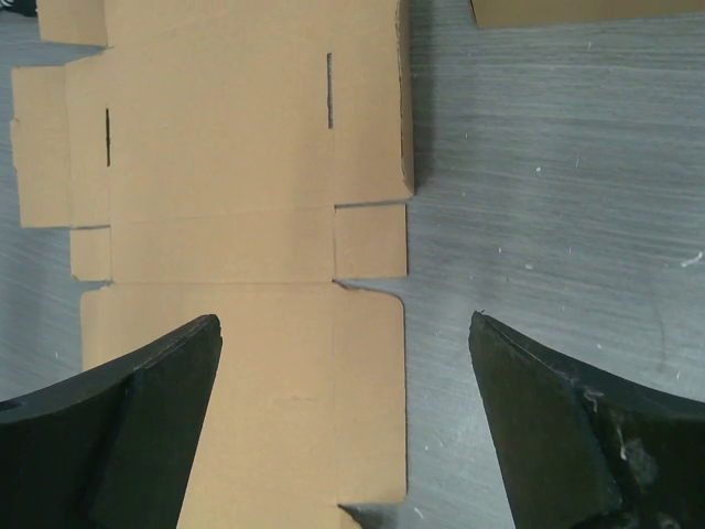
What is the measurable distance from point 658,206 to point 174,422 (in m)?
0.28

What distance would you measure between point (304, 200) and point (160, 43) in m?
0.23

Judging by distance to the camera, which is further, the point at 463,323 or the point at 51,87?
the point at 51,87

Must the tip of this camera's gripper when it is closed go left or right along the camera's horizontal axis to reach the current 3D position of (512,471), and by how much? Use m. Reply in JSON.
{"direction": "right", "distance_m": 0.045}

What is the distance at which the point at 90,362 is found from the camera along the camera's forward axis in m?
0.47

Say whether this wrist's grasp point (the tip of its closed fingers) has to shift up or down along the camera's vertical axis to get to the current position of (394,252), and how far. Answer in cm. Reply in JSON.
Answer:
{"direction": "up", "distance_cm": 3.0}

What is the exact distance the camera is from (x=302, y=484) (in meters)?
0.36

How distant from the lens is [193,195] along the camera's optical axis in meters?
0.40

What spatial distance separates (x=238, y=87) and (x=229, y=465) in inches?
13.35

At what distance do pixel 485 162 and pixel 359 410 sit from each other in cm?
20.7

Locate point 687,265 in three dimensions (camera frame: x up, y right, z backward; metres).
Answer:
(0.003, 0.201, -0.252)

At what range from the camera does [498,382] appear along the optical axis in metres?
0.12

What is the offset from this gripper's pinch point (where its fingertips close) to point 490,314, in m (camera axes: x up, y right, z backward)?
(-0.013, 0.101, -0.148)

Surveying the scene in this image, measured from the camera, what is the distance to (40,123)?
0.48 metres

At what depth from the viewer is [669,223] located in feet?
0.84

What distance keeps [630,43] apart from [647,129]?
0.05 meters

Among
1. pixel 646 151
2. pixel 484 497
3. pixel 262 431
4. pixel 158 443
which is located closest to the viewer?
pixel 158 443

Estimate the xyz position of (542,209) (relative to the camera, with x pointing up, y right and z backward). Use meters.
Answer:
(0.039, 0.129, -0.283)

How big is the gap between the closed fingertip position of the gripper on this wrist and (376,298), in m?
0.18

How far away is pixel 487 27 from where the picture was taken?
0.29 meters

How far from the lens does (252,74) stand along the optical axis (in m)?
0.37

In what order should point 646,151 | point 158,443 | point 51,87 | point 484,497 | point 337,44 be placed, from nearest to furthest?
point 158,443 → point 646,151 → point 484,497 → point 337,44 → point 51,87

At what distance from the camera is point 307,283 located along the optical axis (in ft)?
1.16

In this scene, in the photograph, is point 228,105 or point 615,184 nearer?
point 615,184

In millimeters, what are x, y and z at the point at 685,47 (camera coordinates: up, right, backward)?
(129, 198, -250)

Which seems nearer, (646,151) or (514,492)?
(514,492)

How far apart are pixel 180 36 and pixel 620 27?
14.30 inches
